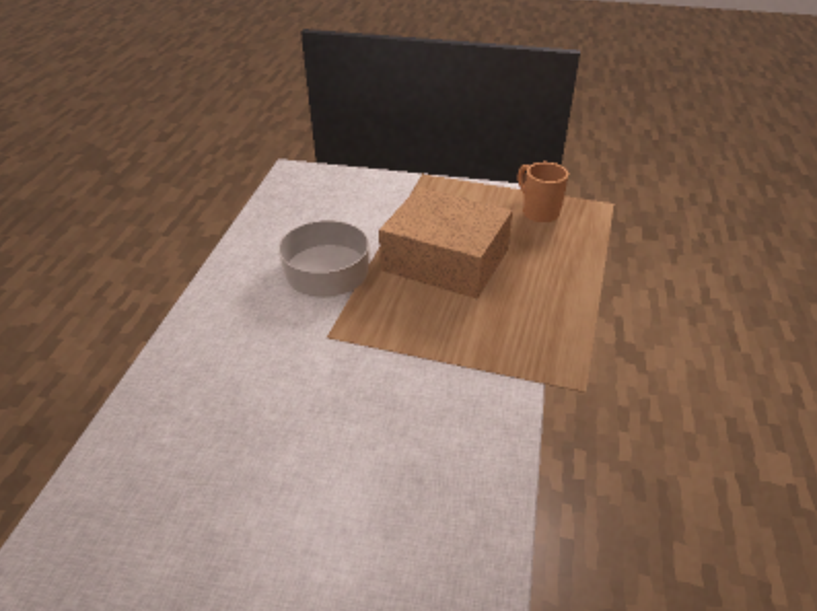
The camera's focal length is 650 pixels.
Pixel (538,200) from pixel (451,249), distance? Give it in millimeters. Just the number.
249
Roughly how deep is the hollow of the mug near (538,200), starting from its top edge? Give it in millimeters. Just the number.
76
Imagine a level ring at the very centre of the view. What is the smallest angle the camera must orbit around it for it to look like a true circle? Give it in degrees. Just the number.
50
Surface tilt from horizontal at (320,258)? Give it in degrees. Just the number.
1
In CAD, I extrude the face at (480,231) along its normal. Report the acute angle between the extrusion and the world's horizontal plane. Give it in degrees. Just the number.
89
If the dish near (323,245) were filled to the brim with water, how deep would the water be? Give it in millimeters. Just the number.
45
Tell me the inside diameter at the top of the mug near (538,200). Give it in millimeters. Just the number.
61
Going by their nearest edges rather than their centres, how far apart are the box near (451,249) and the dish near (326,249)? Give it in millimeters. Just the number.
16
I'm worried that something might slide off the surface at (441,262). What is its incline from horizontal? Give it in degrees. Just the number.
90
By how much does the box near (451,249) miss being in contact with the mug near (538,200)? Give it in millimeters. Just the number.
100
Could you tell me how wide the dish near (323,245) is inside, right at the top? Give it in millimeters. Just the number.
133
